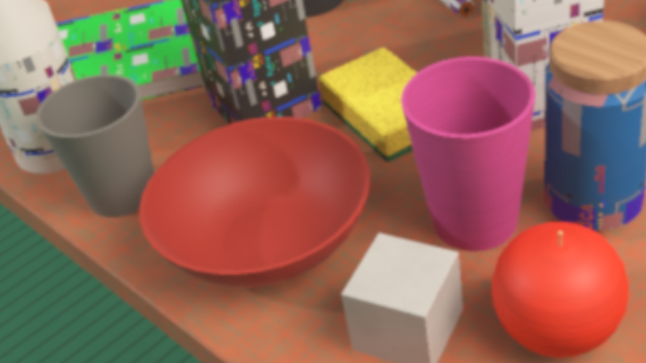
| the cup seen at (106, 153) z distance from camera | 0.68 m |
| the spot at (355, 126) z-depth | 0.75 m |
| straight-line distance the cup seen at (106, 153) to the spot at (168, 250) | 0.09 m |
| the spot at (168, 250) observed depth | 0.65 m |
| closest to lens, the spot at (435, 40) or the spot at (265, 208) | the spot at (265, 208) |
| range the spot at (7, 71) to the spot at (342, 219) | 0.27 m |
